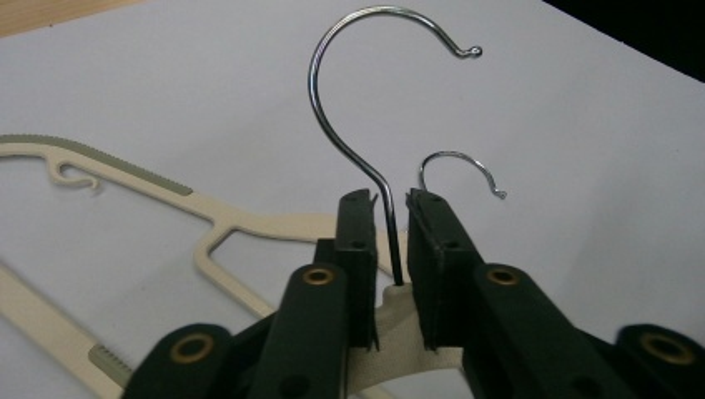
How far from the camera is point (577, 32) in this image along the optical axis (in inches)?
13.70

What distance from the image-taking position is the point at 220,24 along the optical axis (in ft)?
0.886

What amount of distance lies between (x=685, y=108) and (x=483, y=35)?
177mm

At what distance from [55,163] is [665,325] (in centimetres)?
32.1

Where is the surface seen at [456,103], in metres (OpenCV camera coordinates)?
(0.074, -0.069, 0.258)

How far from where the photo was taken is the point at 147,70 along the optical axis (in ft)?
0.757

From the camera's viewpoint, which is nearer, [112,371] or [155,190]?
[112,371]

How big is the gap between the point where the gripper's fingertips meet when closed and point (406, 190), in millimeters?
98

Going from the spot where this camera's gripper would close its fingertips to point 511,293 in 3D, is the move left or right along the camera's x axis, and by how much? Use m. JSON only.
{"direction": "right", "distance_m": 0.020}

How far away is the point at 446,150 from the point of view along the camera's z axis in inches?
9.07

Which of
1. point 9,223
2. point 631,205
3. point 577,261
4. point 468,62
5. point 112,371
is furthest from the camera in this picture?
point 468,62

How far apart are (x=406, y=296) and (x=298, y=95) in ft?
0.593

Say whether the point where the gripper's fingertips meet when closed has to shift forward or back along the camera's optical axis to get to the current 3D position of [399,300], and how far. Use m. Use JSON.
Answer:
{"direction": "back", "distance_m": 0.022}

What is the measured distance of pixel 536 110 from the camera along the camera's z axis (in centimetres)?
26.8

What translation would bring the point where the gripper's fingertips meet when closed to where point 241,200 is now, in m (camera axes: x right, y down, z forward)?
(-0.067, -0.007, 0.074)

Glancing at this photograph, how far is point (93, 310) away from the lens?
0.148m

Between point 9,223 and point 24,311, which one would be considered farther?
point 9,223

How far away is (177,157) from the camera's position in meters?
0.197

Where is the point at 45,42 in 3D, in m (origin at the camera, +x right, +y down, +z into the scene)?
(-0.199, -0.102, 0.232)

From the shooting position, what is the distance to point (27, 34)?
23.4cm

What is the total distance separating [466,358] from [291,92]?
205mm

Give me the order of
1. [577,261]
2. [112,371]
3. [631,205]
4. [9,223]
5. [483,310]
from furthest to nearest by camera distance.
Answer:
1. [631,205]
2. [577,261]
3. [9,223]
4. [112,371]
5. [483,310]

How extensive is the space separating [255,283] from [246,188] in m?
0.053

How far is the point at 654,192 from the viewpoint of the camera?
0.237 meters

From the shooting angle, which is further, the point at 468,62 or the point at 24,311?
the point at 468,62

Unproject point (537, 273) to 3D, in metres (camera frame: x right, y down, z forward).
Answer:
(0.098, 0.039, 0.190)
